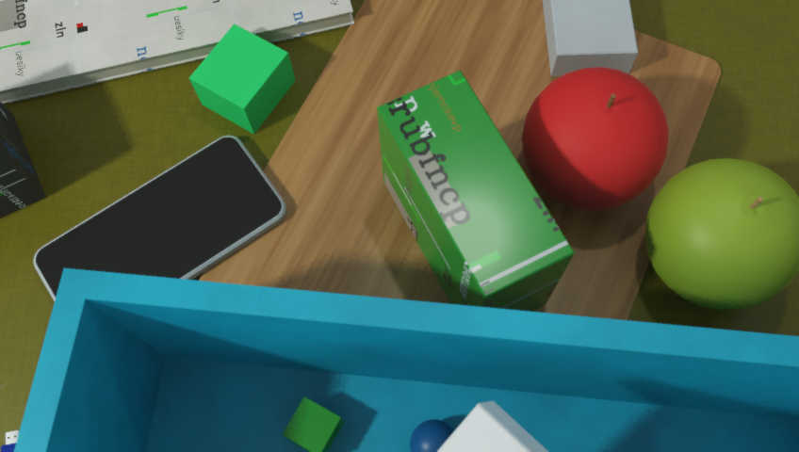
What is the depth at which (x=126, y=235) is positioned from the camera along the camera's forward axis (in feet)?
1.528

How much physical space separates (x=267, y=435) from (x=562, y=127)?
231 millimetres

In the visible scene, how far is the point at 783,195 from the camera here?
0.398m

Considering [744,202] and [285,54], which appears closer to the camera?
[744,202]

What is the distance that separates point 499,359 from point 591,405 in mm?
97

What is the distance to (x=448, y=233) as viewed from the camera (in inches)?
14.73

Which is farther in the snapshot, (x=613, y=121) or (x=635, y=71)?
(x=635, y=71)

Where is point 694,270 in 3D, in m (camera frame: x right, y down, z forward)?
(0.152, 0.023, 0.402)

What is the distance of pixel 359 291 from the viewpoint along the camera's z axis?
459 millimetres

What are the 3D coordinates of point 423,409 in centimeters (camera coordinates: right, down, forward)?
(1.3, 10.1, 43.0)

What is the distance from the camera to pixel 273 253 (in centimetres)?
46.9

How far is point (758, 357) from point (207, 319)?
0.770ft

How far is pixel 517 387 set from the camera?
423 mm

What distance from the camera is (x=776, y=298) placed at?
1.493 feet

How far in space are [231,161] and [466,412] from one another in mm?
207

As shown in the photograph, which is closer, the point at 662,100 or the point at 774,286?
the point at 774,286

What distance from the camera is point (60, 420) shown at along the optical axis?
0.322 meters

